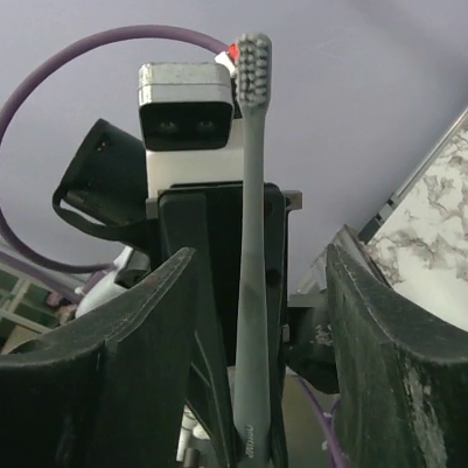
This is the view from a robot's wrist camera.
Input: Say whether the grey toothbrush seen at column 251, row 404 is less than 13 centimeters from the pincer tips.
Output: Yep
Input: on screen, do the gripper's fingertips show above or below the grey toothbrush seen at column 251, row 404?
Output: Above
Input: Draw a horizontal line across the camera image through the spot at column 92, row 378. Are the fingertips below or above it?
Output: Above
